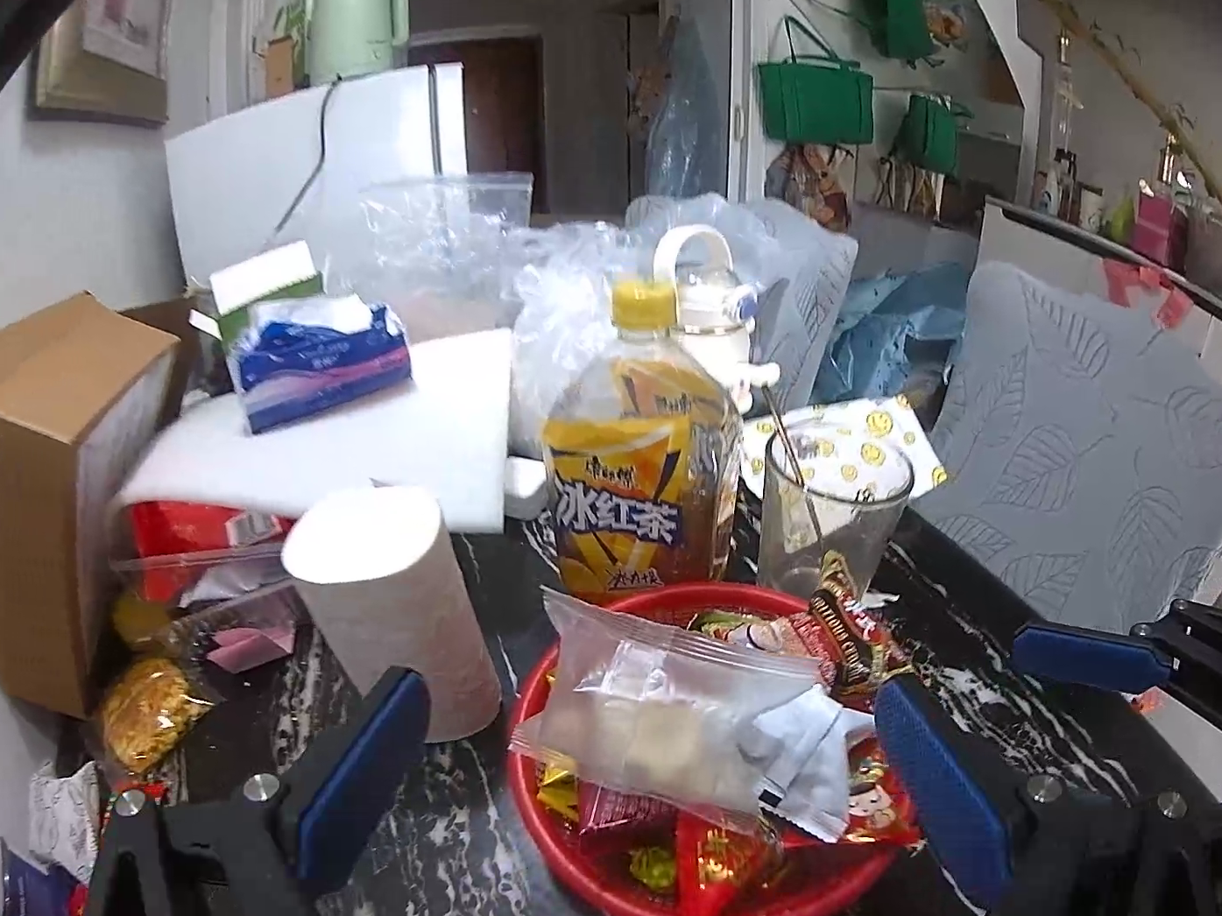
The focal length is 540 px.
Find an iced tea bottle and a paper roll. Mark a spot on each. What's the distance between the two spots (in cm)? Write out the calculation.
Iced tea bottle: pixel (637, 469), depth ≈ 24.7 cm
Paper roll: pixel (396, 609), depth ≈ 19.9 cm
Offset in the image plane ≈ 11.4 cm
Depth offset = 24.7 - 19.9 = 4.8 cm
Straight-line distance = sqrt(offset in the image plane^2 + depth offset^2) = sqrt(11.4^2 + 4.8^2) = 12.4 cm
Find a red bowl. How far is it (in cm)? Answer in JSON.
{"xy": [860, 877], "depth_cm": 15.9}
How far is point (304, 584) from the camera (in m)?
0.185
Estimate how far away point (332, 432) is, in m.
0.340
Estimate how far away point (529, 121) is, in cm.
282.2
